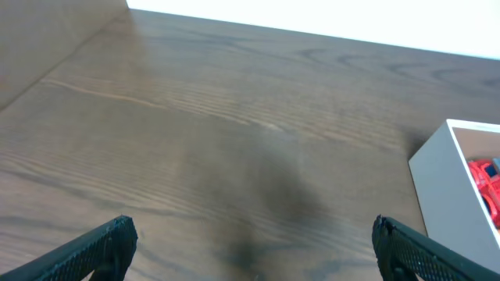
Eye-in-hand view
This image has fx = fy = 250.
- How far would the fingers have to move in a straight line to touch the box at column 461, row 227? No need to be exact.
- The distance separating the box from the fingertips is 12 in.
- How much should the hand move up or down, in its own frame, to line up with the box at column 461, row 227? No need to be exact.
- The up/down offset of the box at column 461, row 227 from the tool axis, in the end effector's frame, is 5 in down.
